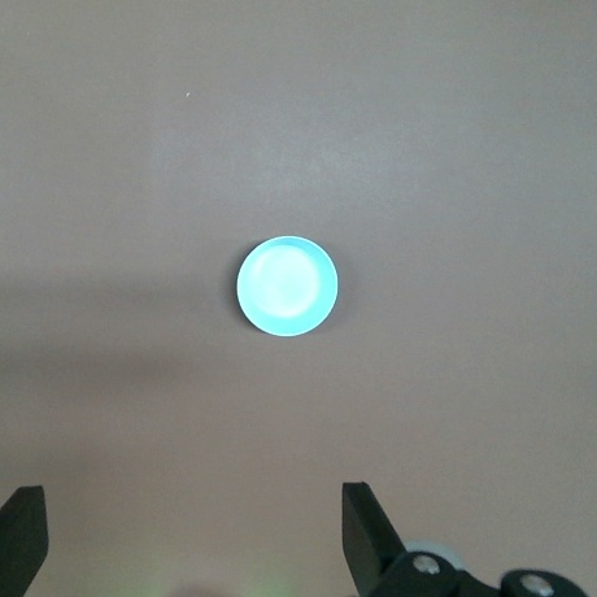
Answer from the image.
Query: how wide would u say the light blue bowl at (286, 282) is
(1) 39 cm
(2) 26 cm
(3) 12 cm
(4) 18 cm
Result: (3)
